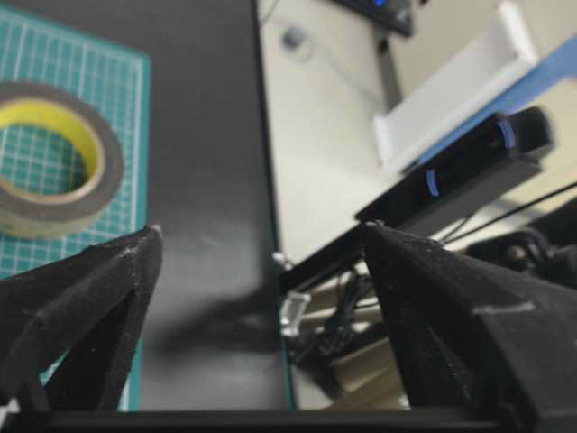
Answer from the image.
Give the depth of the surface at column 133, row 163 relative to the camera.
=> Roughly 47.1 cm
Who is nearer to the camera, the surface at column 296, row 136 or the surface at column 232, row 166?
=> The surface at column 232, row 166
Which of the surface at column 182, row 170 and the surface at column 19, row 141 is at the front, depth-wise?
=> The surface at column 19, row 141
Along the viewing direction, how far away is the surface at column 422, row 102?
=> Roughly 185.0 cm
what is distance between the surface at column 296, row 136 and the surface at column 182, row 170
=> Roughly 128.7 cm
